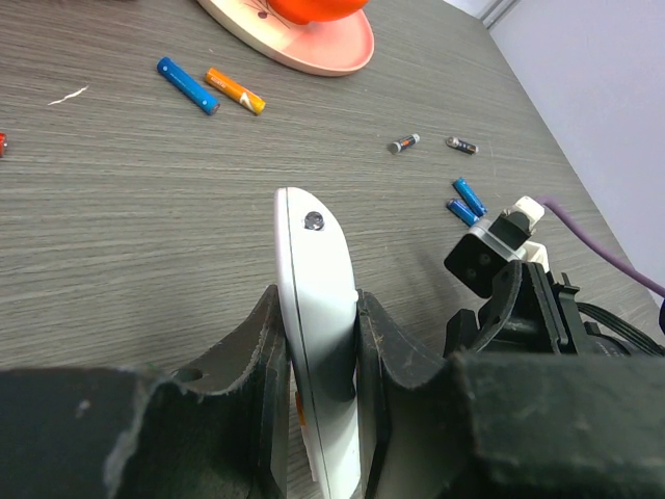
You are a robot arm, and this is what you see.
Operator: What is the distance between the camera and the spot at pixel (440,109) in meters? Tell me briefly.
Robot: 0.459 m.
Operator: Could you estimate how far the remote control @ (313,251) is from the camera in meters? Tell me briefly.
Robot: Approximately 0.102 m.
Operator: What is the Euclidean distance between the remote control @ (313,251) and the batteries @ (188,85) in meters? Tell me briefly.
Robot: 0.202 m
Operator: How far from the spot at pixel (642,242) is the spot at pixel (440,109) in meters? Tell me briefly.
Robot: 0.386 m or so.
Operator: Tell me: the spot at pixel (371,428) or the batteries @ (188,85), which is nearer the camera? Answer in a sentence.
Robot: The spot at pixel (371,428) is closer to the camera.
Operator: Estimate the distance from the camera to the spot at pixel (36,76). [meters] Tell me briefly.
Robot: Looks like 0.209 m.
